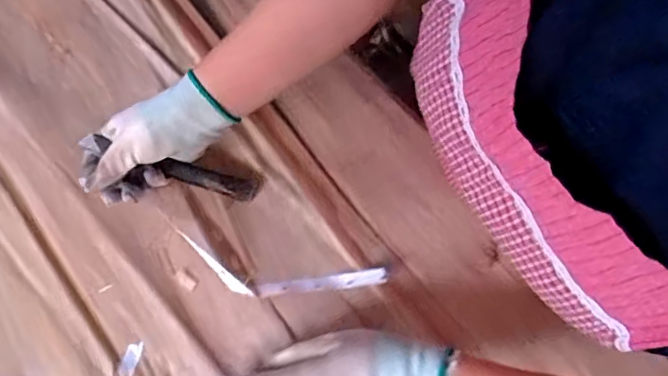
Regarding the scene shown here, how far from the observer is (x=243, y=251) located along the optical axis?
50.9 centimetres

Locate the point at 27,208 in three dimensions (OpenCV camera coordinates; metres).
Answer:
(-0.298, 0.020, 0.506)

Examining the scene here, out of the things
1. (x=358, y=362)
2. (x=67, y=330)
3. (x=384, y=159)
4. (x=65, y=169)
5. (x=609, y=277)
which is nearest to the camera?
(x=609, y=277)

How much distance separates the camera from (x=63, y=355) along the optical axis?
46.0cm

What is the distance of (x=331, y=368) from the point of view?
417mm

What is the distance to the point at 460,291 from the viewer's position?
21.38 inches

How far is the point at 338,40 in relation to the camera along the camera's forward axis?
0.438 metres

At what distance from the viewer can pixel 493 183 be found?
1.104 feet

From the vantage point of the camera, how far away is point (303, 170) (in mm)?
557

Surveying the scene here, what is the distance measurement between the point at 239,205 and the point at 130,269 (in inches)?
4.64

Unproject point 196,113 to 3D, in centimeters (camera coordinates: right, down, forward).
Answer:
(-11.9, -6.5, 45.2)

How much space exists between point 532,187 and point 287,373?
0.251 m

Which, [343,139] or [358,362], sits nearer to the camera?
[358,362]

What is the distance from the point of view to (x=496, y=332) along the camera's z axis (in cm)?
52.3

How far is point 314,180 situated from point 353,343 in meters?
0.191

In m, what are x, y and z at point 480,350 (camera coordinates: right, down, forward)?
(0.145, 0.162, 0.516)

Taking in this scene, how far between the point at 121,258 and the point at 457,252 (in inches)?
13.43

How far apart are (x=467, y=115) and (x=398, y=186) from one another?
0.872 ft

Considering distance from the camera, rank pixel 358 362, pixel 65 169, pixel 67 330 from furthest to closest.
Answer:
pixel 65 169
pixel 67 330
pixel 358 362

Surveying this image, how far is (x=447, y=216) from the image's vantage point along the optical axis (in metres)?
0.579

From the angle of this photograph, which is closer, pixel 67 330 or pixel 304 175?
pixel 67 330

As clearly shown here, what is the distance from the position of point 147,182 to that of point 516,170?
351 mm
